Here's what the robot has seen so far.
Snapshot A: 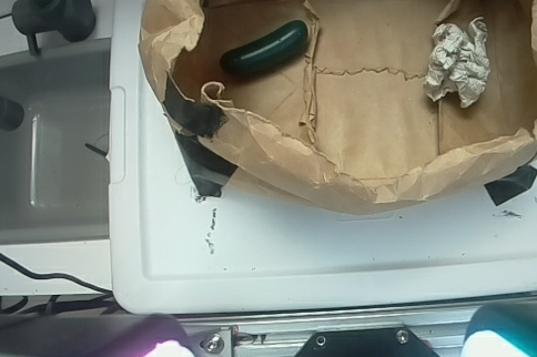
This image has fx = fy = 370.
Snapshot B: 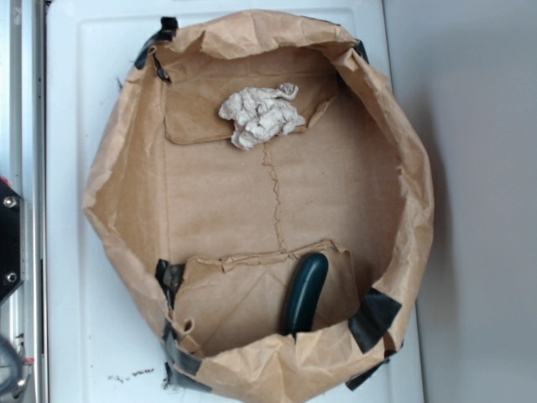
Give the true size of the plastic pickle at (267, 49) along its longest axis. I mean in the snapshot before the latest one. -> about 7.3 cm
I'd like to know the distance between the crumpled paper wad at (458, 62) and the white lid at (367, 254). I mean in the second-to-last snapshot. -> about 15.8 cm
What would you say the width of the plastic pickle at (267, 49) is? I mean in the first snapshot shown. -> about 2.6 cm
